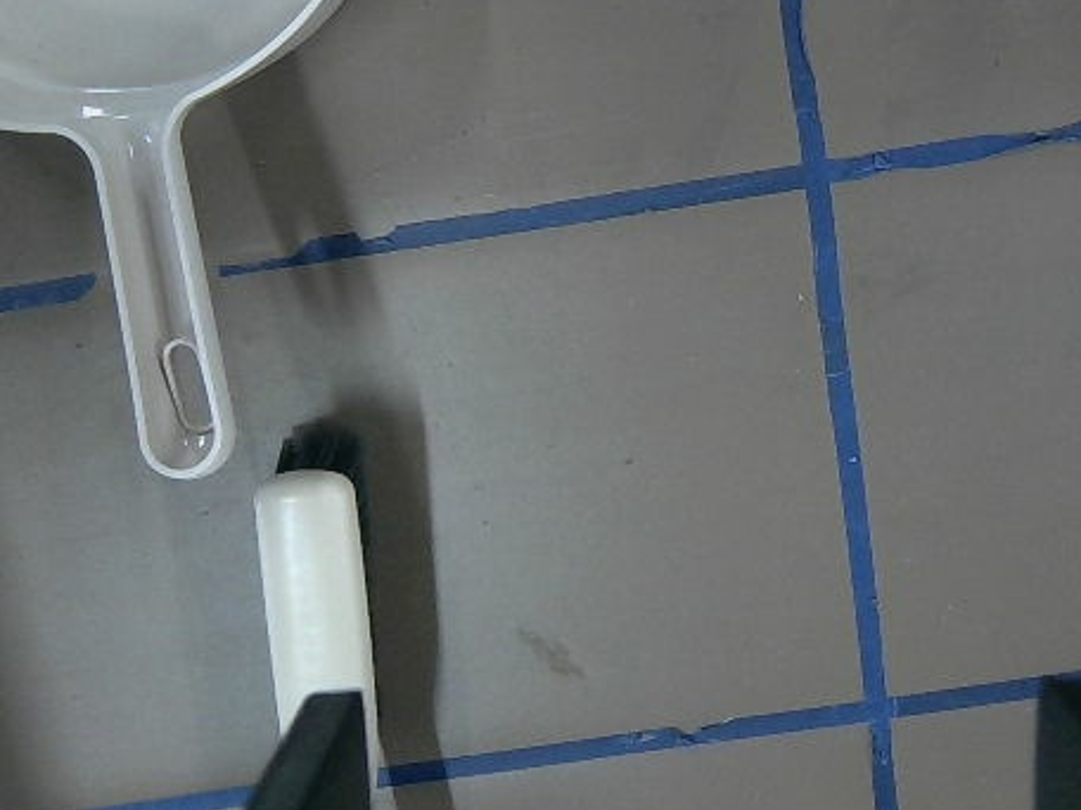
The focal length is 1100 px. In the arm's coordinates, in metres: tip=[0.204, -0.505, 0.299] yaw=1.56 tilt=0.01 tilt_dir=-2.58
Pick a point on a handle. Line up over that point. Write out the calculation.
Handle: pixel (183, 408)
Spot straight below the gripper: (647, 375)
Error right in the picture ≈ -0.164 m
Error up in the picture ≈ 0.005 m (as if seen from straight overhead; perspective puts the point's pixel below the landing spot)
Picture right, in the arm's axes = (cos(yaw), sin(yaw)) = (cos(1.56), sin(1.56)) = (0.011, 1.000)
Picture up, in the arm's axes = (-sin(yaw), cos(yaw)) = (-1.000, 0.011)
Move = error right × picture right + error up × picture up = -0.164 × (0.011, 1.000) + 0.005 × (-1.000, 0.011) = (-0.007, -0.164) m
Goal = tip + move = (0.204, -0.505) + (-0.007, -0.164) = (0.197, -0.669) m
Distance to move = √((-0.007)² + (-0.164)²) = 0.164 m
Lined up to begin with (within 0.02 m)? 0.164 ≥ 0.02, so no
